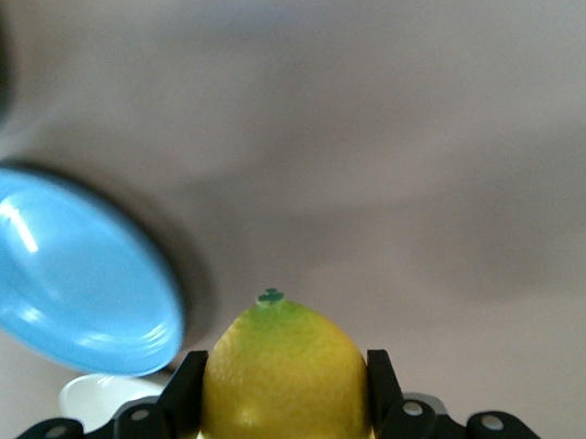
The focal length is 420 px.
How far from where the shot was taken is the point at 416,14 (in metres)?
0.170

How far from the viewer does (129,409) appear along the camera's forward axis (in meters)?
0.117

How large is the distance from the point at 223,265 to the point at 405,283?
12.1cm

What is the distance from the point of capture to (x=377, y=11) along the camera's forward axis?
17.3 cm

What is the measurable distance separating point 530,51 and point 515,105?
0.91 inches

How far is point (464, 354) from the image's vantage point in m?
0.275

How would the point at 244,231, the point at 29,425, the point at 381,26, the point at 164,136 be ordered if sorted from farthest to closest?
the point at 29,425 → the point at 244,231 → the point at 164,136 → the point at 381,26

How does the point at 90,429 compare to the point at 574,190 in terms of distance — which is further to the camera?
the point at 90,429

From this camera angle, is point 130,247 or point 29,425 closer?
point 130,247

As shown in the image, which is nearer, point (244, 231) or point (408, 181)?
point (408, 181)

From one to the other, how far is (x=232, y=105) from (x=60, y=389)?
40.2cm

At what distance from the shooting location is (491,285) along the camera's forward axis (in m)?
0.237

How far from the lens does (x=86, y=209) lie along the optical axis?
0.872 ft

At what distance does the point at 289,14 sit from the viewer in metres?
0.184

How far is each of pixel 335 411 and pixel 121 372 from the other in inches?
11.38

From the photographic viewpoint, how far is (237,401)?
0.409ft

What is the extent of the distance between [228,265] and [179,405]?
0.165 meters

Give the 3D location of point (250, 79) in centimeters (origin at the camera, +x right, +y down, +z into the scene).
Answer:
(-2.1, -6.9, 20.7)

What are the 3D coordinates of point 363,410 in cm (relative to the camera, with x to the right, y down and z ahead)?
(2.2, 6.0, 13.2)

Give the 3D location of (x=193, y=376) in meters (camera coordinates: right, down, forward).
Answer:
(-0.032, 0.051, 0.139)

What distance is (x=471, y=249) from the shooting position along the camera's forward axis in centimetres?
22.7

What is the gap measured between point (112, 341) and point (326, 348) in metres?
0.283

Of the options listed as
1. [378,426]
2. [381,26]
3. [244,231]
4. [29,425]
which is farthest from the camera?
[29,425]
